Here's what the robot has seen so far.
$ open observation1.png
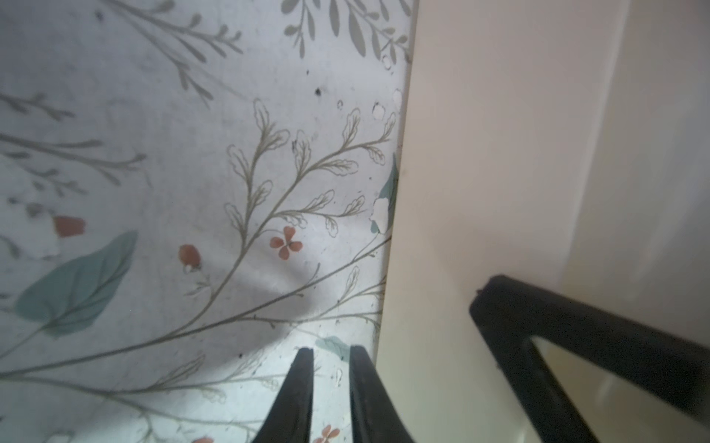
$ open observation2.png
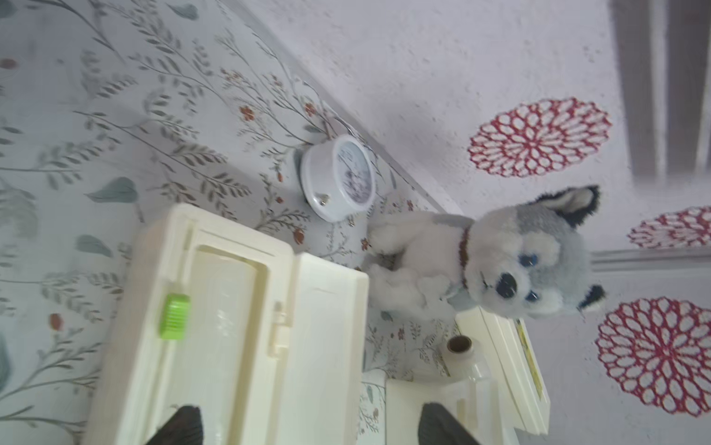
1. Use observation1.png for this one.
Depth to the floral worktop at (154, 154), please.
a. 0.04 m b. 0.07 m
b.
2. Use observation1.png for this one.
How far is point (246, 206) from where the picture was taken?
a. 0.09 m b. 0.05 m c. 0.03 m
a.
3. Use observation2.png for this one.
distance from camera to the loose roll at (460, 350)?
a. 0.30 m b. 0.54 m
b.
